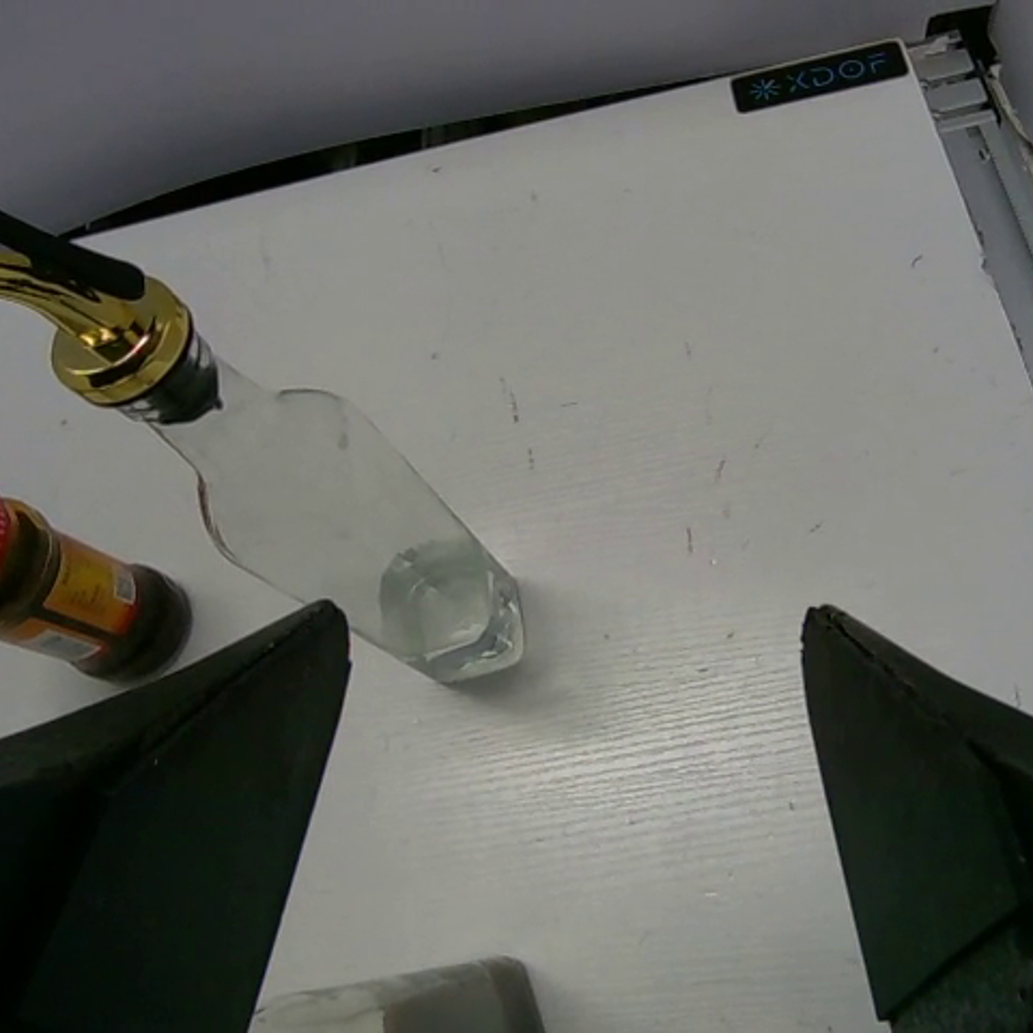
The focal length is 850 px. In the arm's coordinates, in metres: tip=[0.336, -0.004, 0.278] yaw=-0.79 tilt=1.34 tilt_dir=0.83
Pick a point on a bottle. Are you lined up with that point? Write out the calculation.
Bottle: at (310, 500)
Spot straight below the gripper: (718, 811)
Offset right in the picture: about -0.109 m
Offset up in the picture: about 0.075 m
Picture right, in the arm's axes = (cos(yaw), sin(yaw)) = (cos(-0.79), sin(-0.79)) = (0.704, -0.710)
Picture up, in the arm's axes = (-sin(yaw), cos(yaw)) = (0.710, 0.704)
Move = offset right * picture right + offset up * picture up = -0.109 * (0.704, -0.710) + 0.075 * (0.710, 0.704) = (-0.023, 0.130) m
Goal = tip + move = (0.336, -0.004) + (-0.023, 0.130) = (0.313, 0.126) m
Length of the move = sqrt((-0.023)^2 + 0.130^2) = 0.132 m
Lined up (within 0.02 m)? 0.132 >= 0.02, so no
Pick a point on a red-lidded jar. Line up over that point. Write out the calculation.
Red-lidded jar: at (9, 579)
Spot straight below the gripper: (718, 811)
Offset right in the picture: about -0.297 m
Offset up in the picture: about 0.088 m
Picture right, in the arm's axes = (cos(yaw), sin(yaw)) = (cos(-0.79), sin(-0.79)) = (0.704, -0.710)
Picture up, in the arm's axes = (-sin(yaw), cos(yaw)) = (0.710, 0.704)
Move = offset right * picture right + offset up * picture up = -0.297 * (0.704, -0.710) + 0.088 * (0.710, 0.704) = (-0.147, 0.273) m
Goal = tip + move = (0.336, -0.004) + (-0.147, 0.273) = (0.189, 0.269) m
Length of the move = sqrt((-0.147)^2 + 0.273^2) = 0.310 m
Lined up before moving (within 0.02 m)? 0.310 >= 0.02, so no
